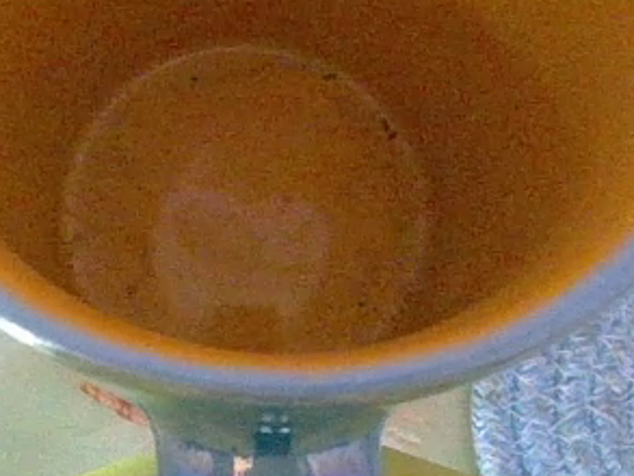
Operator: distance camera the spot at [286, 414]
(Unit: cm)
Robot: 5.3 centimeters.
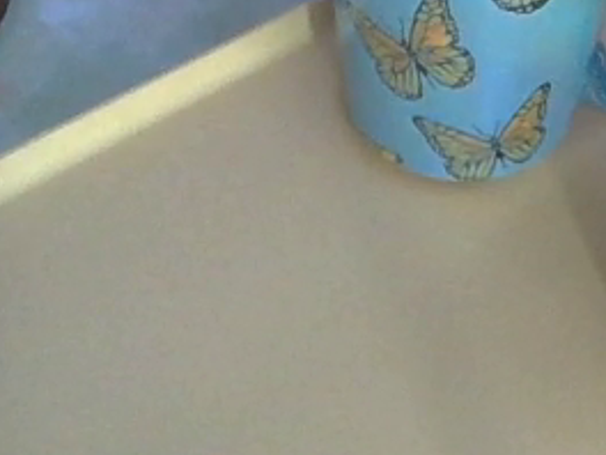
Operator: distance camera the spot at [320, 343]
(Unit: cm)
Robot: 28.5 centimeters.
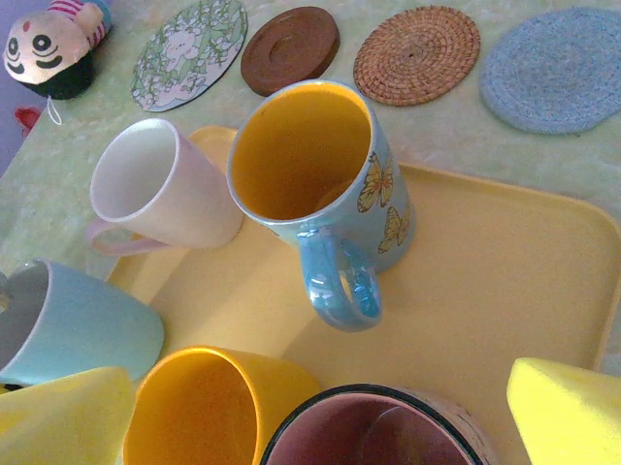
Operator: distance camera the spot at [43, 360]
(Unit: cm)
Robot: 22.7 centimeters.
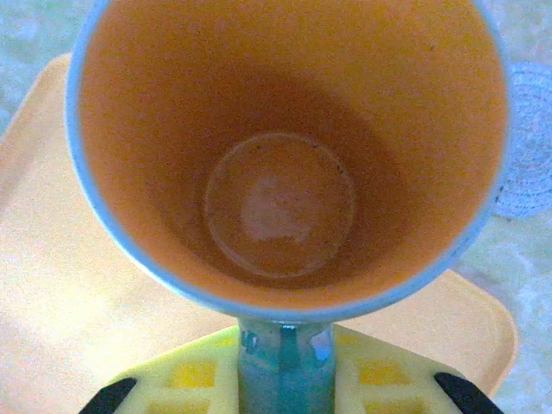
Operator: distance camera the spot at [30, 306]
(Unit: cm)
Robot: 24.4 centimeters.
